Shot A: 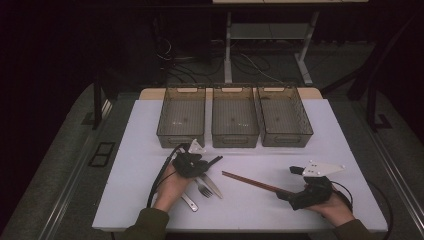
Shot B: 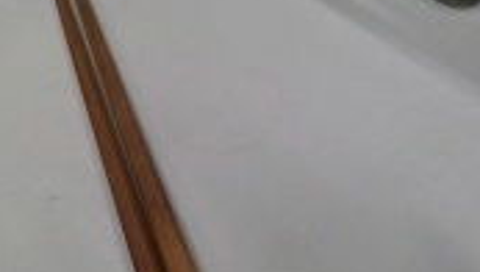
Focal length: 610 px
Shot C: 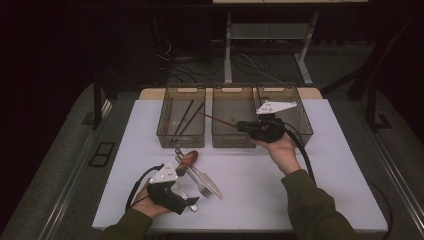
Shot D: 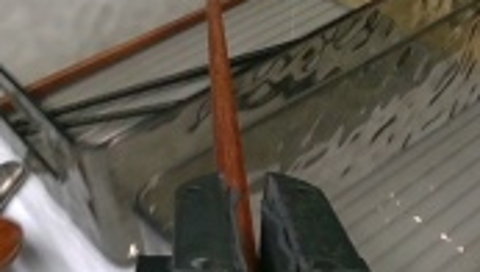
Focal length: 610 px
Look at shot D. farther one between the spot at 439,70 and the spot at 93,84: The spot at 93,84.
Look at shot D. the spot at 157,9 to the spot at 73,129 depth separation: 63mm.
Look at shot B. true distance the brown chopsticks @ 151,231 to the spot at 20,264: 36mm.
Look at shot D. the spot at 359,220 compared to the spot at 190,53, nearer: The spot at 359,220.
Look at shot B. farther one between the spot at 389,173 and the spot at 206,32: The spot at 206,32.
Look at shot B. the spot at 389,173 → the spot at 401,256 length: 27mm.
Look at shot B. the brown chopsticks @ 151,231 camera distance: 159mm.
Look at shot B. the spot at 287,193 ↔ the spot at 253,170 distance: 12mm.
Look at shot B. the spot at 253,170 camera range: 175mm.
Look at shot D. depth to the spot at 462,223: 284mm.
